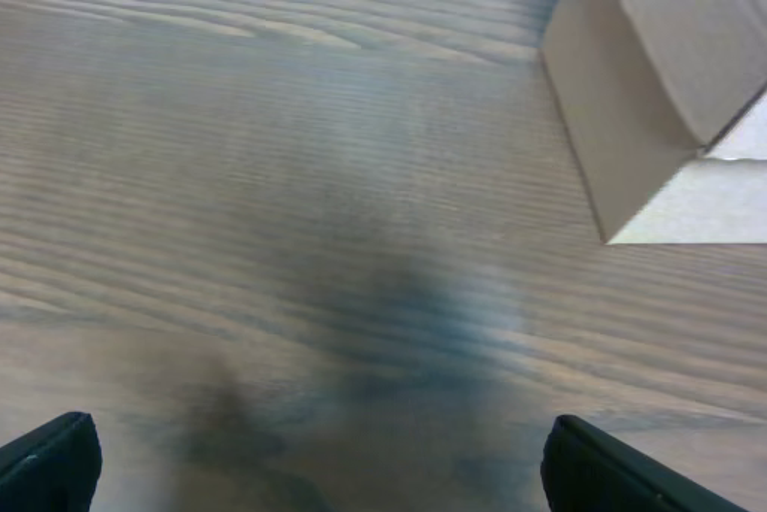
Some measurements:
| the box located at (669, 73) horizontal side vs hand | Right. |
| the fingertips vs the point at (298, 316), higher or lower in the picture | Lower. |
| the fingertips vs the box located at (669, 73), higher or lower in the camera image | Lower. |
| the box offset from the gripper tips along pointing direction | 10.9 cm. |
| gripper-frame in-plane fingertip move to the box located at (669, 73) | 12.3 cm to the right, 6.0 cm up. |
